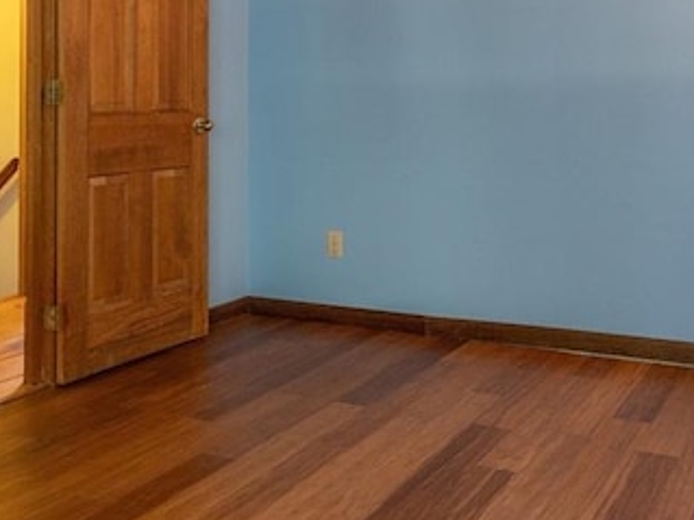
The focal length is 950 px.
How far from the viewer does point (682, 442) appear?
2.76 m

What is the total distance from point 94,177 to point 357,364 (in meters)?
1.18

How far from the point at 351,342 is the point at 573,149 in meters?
1.18

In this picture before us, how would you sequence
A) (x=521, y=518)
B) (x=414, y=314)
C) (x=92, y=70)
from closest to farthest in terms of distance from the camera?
1. (x=521, y=518)
2. (x=92, y=70)
3. (x=414, y=314)

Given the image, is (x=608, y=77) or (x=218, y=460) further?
(x=608, y=77)

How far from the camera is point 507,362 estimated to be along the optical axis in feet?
11.9

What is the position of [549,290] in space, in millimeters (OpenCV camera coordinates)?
(807, 121, 3763)

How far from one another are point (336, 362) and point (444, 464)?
41.7 inches

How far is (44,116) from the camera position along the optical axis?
3.33 metres

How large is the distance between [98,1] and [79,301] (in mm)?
1067

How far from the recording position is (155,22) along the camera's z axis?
3.63 meters

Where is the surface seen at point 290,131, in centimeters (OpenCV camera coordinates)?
(-25, -58, 427)

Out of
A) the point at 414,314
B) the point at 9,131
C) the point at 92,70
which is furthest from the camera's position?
the point at 9,131

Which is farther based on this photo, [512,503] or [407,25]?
[407,25]

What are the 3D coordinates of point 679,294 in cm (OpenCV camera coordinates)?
(125, 13, 351)

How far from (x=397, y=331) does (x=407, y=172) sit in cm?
68

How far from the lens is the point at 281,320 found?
4.30m

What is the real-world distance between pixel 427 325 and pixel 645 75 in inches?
53.8

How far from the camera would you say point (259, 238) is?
4.40 meters

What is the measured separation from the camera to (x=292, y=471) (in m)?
2.61

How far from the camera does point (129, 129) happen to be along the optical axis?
357 centimetres

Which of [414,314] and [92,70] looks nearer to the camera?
[92,70]

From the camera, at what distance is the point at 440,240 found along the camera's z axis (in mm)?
3981
